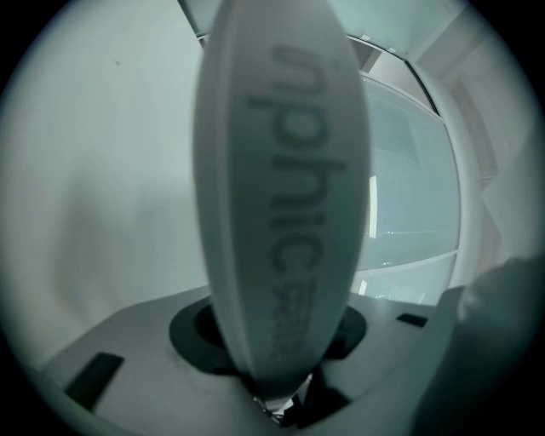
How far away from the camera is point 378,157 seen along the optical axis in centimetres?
43.7

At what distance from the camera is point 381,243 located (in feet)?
1.470

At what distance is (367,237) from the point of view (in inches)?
17.69

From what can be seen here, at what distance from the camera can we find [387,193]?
1.447 feet

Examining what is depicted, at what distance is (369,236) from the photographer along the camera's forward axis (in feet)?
1.474

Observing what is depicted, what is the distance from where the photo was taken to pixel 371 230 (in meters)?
0.448

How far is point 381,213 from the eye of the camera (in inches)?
17.51

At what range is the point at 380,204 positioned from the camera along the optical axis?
44.4cm

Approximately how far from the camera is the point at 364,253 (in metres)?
0.452
